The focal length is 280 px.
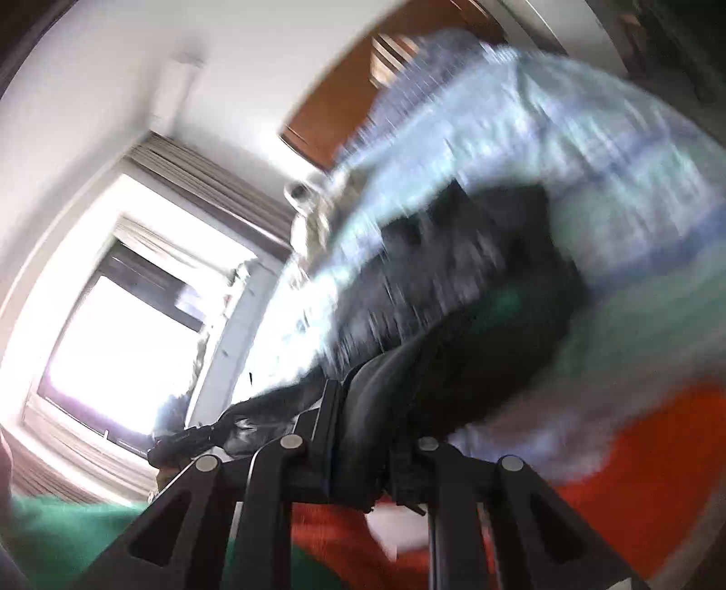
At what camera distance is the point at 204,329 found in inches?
101.66

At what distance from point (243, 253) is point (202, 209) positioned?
0.597 meters

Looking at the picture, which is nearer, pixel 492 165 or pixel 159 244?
pixel 492 165

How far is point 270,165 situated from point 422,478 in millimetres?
2664

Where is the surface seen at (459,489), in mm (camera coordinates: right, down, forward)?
(27, 47, 60)

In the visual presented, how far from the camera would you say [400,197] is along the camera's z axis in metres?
0.756

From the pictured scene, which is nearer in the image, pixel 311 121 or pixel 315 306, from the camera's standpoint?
pixel 315 306

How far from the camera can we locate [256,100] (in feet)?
5.323

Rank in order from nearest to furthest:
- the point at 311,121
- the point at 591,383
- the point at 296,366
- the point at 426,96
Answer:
the point at 591,383 < the point at 296,366 < the point at 426,96 < the point at 311,121

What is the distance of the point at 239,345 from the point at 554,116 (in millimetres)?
2304

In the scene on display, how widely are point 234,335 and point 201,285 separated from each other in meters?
1.040

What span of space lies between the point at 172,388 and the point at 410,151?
108.66 inches

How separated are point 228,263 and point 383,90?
7.084 ft

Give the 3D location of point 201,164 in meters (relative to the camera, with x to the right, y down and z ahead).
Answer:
(-1.499, -1.420, 2.098)

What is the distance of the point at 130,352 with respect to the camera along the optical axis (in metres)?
2.147

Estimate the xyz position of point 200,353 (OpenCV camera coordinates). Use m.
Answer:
(-1.379, 0.359, 2.160)

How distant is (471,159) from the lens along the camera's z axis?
0.557 m

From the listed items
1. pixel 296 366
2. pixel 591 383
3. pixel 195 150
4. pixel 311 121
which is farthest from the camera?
pixel 195 150

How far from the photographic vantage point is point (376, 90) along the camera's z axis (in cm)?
138.3

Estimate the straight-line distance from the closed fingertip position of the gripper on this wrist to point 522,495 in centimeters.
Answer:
8.8

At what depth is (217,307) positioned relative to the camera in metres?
2.714

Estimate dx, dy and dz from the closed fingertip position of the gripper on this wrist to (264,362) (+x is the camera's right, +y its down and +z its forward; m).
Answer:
(-0.334, 0.142, 0.822)

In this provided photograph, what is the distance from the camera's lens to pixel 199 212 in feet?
7.016

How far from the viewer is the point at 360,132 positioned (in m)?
1.653

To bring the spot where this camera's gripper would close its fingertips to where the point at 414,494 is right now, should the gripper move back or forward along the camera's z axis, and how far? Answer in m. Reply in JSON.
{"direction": "back", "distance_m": 0.062}

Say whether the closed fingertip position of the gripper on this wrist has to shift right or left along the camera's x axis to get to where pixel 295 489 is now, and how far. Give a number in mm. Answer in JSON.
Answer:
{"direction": "left", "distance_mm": 19}

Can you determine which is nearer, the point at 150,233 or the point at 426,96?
the point at 426,96
